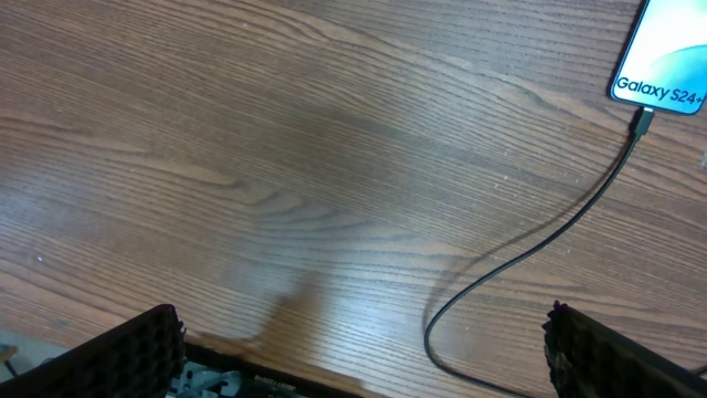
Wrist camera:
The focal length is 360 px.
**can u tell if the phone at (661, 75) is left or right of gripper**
right

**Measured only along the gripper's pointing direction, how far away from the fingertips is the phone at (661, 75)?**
0.241 metres

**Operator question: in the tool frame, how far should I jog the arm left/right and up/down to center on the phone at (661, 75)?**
0.255 metres to the right; 0.035 metres up

